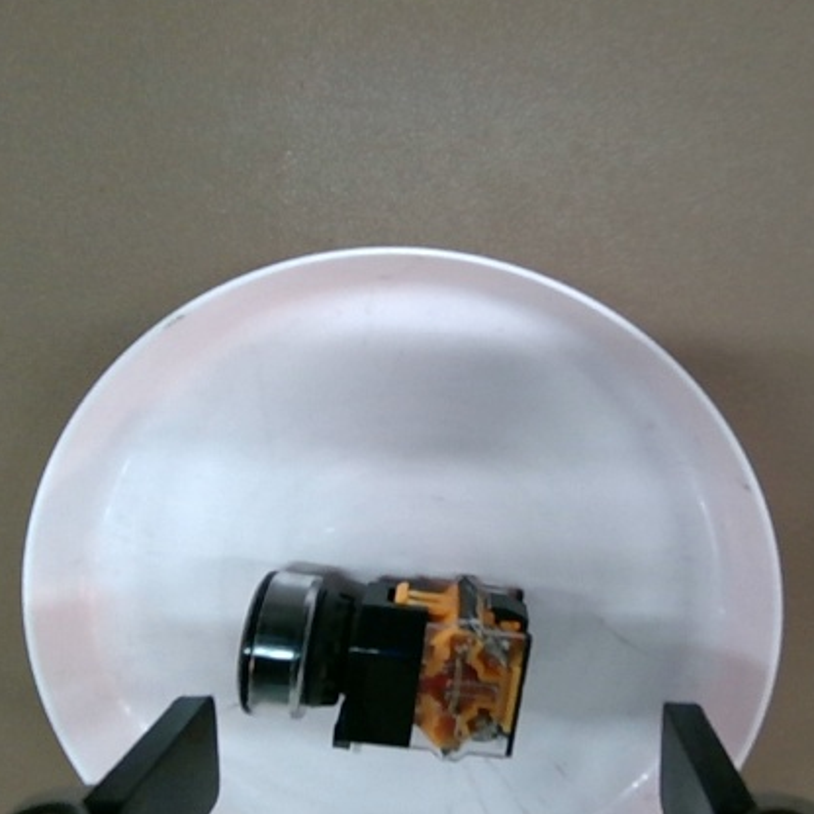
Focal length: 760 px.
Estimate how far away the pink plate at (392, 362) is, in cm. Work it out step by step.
Actual size: about 18.2 cm
Edge pixels: (22, 580), (779, 580)
Size in pixels = 779 - 22 = 757 px
Depth = focal length * actual size / size in pixels = 760 * 18.2 / 757 = 18.3 cm
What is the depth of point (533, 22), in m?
0.17
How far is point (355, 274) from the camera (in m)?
0.17
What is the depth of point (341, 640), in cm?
17.8
